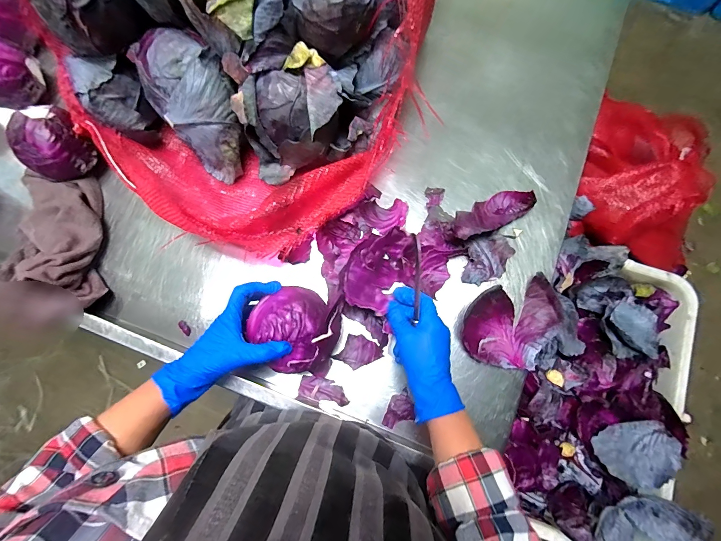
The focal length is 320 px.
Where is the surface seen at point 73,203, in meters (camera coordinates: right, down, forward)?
(-0.448, -0.104, 0.497)

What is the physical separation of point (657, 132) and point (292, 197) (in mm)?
1027

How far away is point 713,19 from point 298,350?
218.7 cm

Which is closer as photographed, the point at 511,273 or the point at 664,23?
the point at 511,273

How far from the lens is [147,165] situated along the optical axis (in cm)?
51.1

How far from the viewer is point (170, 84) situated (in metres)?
0.444

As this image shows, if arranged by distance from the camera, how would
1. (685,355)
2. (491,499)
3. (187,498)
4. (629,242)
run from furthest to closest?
(629,242) → (685,355) → (491,499) → (187,498)

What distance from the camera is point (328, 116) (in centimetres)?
42.4

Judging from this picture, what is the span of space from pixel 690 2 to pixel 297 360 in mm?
2185

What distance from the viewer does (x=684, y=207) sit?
0.785 metres

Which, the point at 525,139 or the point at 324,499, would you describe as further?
the point at 525,139

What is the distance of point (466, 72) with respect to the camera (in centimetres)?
57.3

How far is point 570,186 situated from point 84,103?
0.759 meters

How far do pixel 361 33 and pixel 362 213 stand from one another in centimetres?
24.2

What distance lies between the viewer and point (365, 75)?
472 mm

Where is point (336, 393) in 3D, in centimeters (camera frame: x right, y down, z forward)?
(-3.5, 18.0, 46.6)

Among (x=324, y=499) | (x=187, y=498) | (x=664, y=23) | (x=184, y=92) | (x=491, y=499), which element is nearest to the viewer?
(x=187, y=498)

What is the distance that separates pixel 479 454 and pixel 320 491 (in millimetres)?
191

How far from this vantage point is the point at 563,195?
521 mm

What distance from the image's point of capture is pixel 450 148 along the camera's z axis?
1.806ft

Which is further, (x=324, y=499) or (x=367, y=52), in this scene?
(x=367, y=52)

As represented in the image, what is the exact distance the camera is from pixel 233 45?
0.419 metres

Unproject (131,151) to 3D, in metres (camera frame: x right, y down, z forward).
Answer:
(-0.361, -0.188, 0.501)
